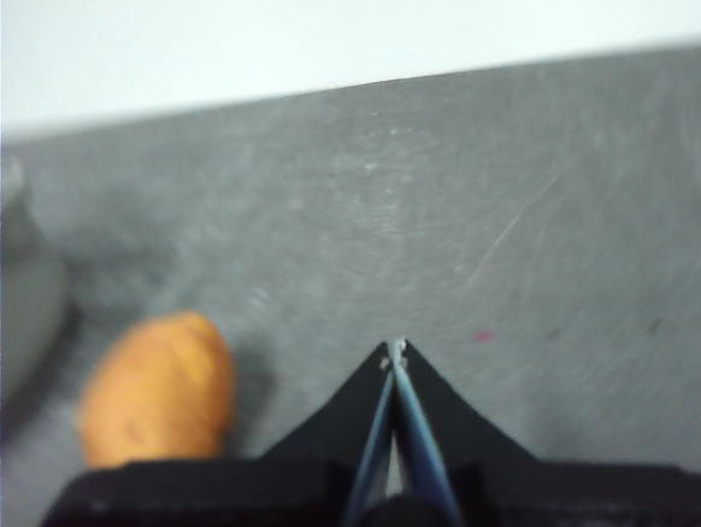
How big is the sideways gap from the hand to the orange-brown smooth potato at x=157, y=402, and which way?
(A) 10 cm right
(B) 10 cm left
Answer:
(B) 10 cm left
Please tell me if, in the camera image, the end effector must shift up or down to be aimed at the orange-brown smooth potato at x=157, y=402.
(A) up
(B) down
Answer:
(B) down
If the gripper moves 10 cm in the direction it points, is it still short of the orange-brown smooth potato at x=157, y=402, or not?
(A) No
(B) Yes
Answer:
(A) No
